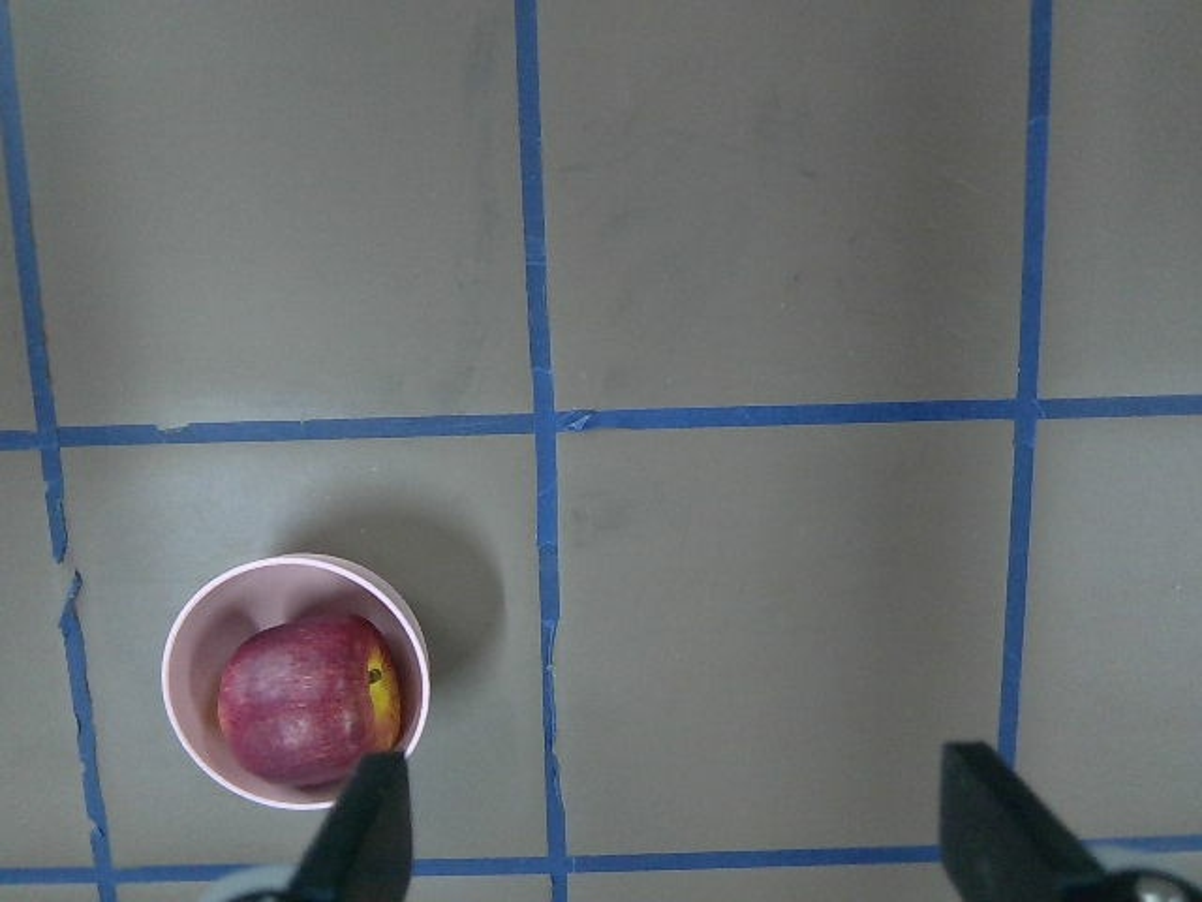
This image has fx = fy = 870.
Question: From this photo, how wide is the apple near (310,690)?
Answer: around 7.6 cm

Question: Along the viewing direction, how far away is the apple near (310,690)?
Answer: around 37.1 cm

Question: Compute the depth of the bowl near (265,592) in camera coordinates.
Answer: around 42.6 cm

